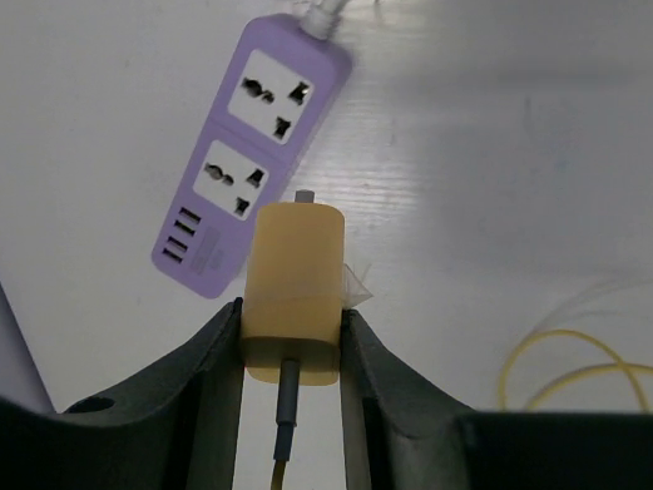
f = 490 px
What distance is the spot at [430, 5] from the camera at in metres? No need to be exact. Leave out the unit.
0.23
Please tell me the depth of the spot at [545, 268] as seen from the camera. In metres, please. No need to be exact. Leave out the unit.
0.27
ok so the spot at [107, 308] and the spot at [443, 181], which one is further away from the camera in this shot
spot at [107, 308]
